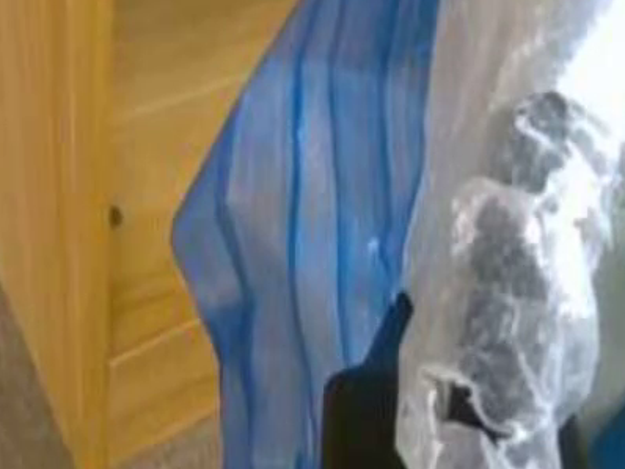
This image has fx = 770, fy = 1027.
- Estimate how far from the lens the point at 514,24 is. Answer in mm. A rough figure will do.
- 113 millimetres
- What depth does the camera see the point at 236,24 at in mm? A rough figure will do.
- 547 millimetres
- Distance from camera to the point at 157,294 minus distance to the point at 74,32: what is it in mm? A rough figure will do.
- 132 millimetres
- Tell me how far into the scene the point at 84,281 sits, measured from the camera. Answer in mm. A rough figure will do.
- 354 millimetres
- What is the depth value of the point at 0,152 in mm? A rough figure will do.
- 419 millimetres
- please estimate depth for the point at 11,184
Answer in mm. A rough figure will do.
- 414 millimetres
